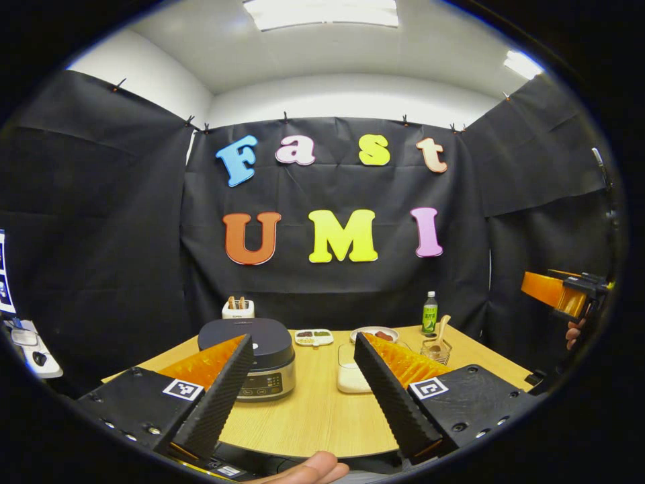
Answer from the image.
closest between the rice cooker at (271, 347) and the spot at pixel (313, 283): the rice cooker at (271, 347)
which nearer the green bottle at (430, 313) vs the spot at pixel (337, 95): the green bottle at (430, 313)
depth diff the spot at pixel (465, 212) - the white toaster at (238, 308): 30.0 centimetres
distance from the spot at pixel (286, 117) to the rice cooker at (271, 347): 140.9 centimetres
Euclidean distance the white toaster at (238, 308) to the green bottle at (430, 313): 78.4 centimetres
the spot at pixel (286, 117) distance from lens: 116.4 centimetres
